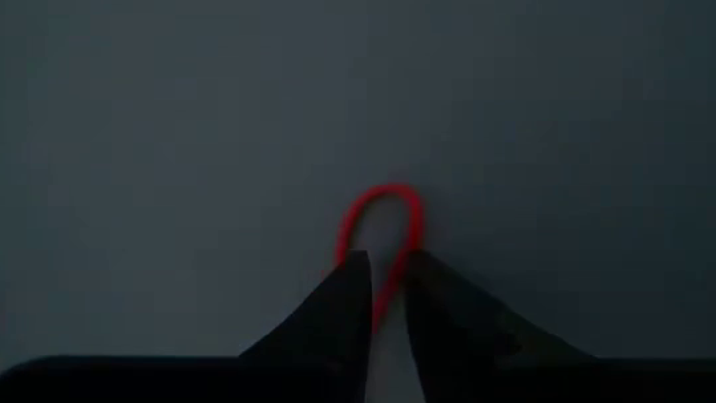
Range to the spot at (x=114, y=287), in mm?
152 millimetres.
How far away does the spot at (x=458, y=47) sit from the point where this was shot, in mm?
97 millimetres.
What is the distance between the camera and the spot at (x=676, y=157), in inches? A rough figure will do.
3 inches.
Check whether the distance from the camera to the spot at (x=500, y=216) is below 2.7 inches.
No.
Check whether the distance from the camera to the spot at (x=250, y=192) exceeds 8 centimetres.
Yes.
